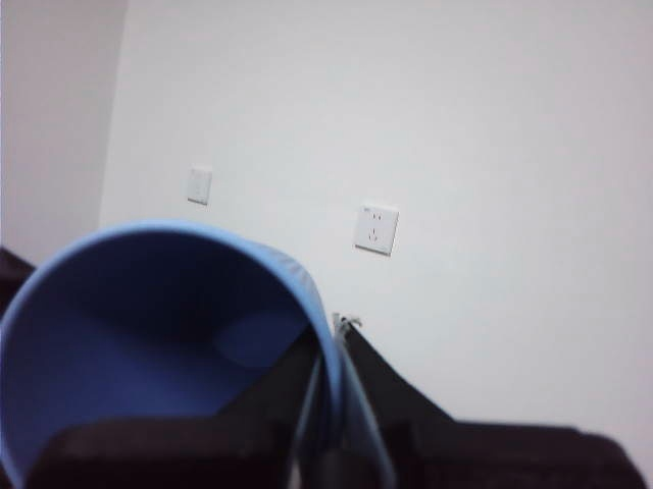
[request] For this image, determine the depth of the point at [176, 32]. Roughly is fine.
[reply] 1144 millimeters
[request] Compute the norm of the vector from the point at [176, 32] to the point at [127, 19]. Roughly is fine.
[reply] 191 millimeters
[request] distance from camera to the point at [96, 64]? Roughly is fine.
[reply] 1179 millimeters
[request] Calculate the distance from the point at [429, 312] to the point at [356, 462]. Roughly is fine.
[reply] 788 millimeters
